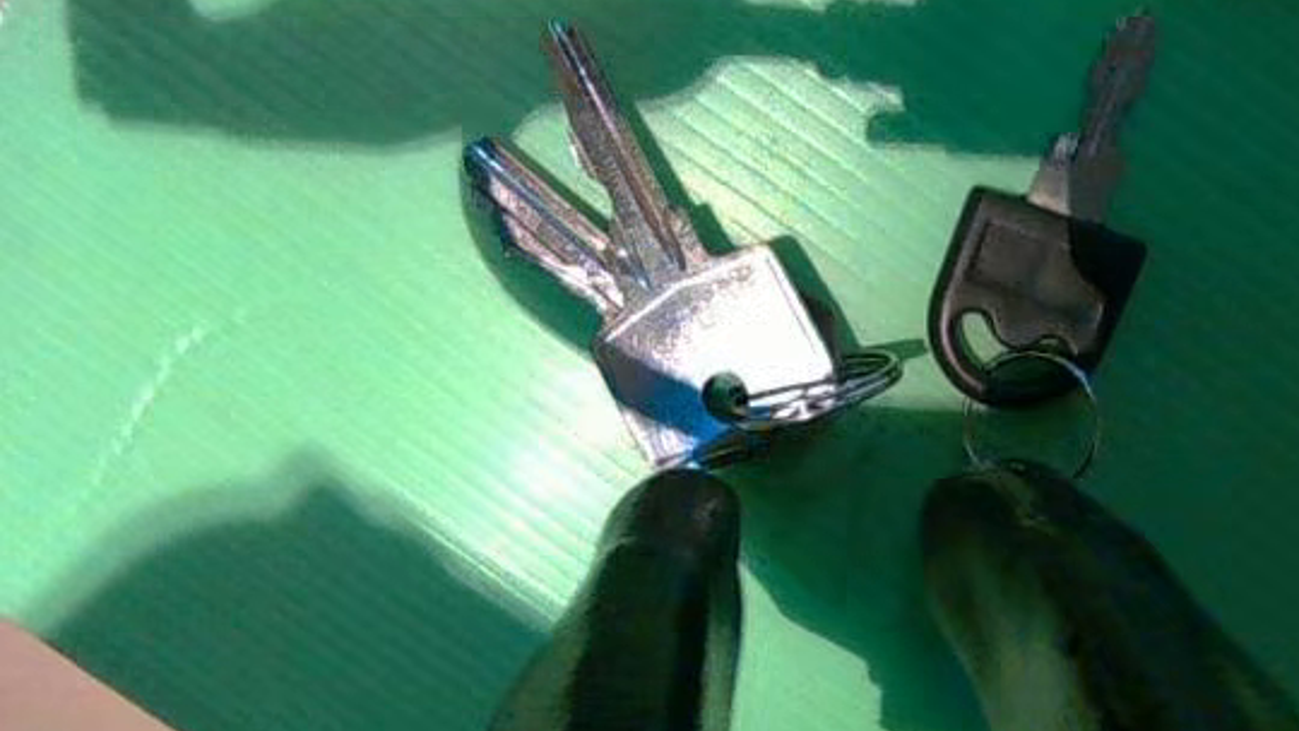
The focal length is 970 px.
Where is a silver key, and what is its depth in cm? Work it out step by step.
Location: (1076, 176)
Edge pixels: (1063, 212), (1140, 13)
Size in pixels = √((1140 - 1063)² + (212 - 13)²) = 213 px
Real size ≈ 2.3 cm
Depth = focal length · real size / size in pixels = 970 · 2.3 / 213 = 10.5 cm
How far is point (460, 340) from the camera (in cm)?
12.4
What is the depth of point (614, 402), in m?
0.12
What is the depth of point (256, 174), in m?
0.12
